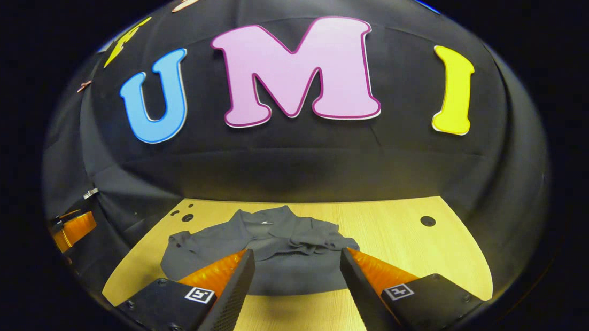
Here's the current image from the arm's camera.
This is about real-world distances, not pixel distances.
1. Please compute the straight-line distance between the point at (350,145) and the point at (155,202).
851 mm
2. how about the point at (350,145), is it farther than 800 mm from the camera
no
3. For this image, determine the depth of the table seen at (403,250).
305 mm
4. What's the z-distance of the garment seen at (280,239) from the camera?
403 mm
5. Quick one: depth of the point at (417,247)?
297 mm
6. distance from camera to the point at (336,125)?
363 mm
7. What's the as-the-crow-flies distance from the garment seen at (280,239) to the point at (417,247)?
361 mm
